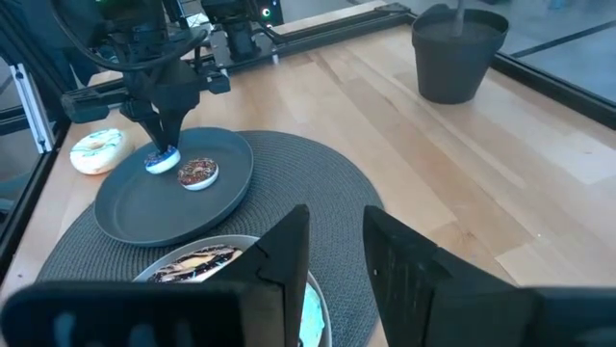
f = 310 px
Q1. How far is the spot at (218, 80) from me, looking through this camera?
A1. around 40.5 centimeters

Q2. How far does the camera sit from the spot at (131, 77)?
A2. around 33.4 centimeters

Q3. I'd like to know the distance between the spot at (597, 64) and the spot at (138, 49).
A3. around 282.3 centimeters

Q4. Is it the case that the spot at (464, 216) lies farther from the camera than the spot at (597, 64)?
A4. no

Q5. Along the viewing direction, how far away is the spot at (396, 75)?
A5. around 53.6 centimeters

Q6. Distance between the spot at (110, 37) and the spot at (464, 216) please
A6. around 38.7 centimeters

